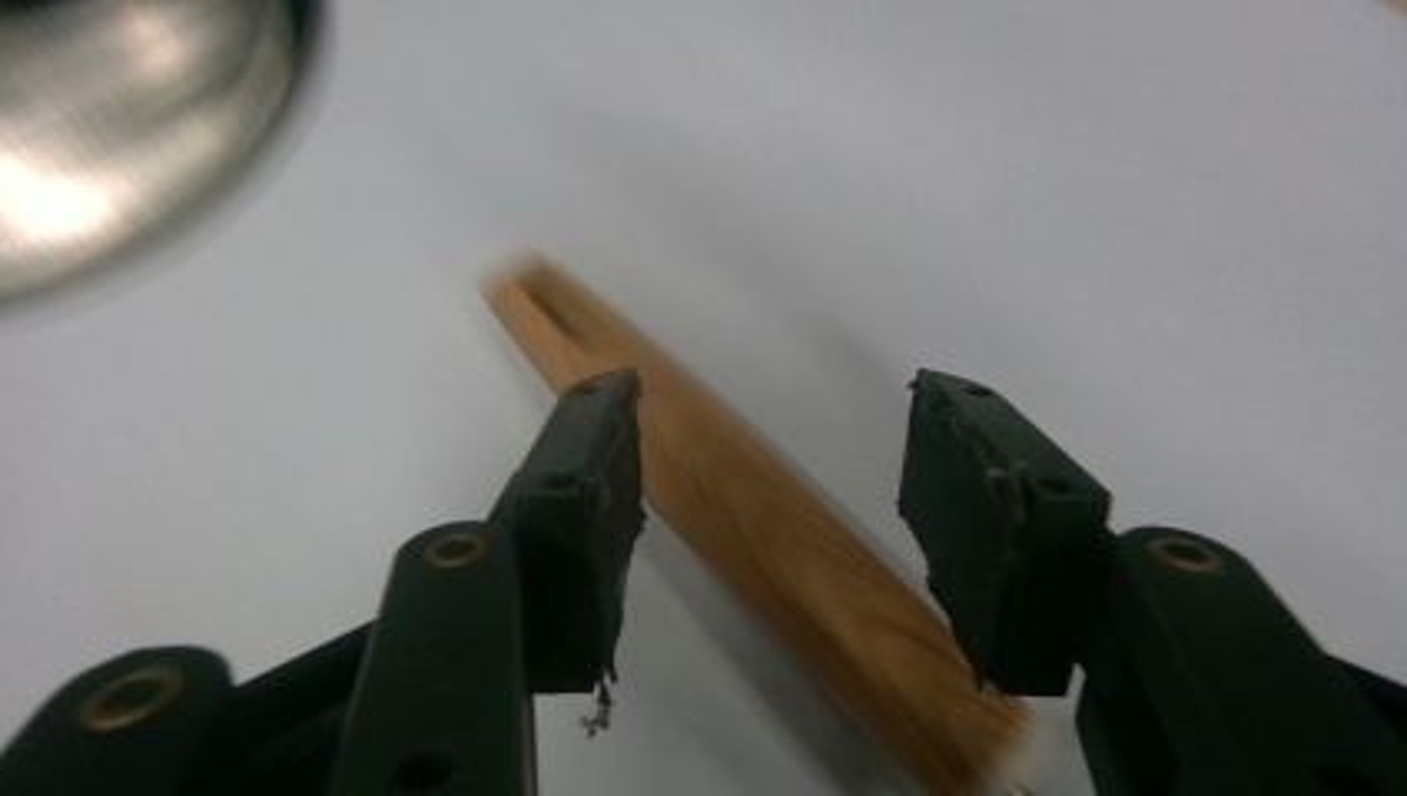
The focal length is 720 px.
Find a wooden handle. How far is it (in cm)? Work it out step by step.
Location: (725, 492)
Endpoints: (707, 563), (794, 476)
Apparent size = √((794 − 707)² + (563 − 476)²) = 123 px
Physical size ≈ 2.2 cm
Distance = focal length × physical size ÷ apparent size = 720 × 2.2 ÷ 123 = 12.9 cm
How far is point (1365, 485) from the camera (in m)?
0.146
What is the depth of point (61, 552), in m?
0.131
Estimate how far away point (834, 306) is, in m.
0.155
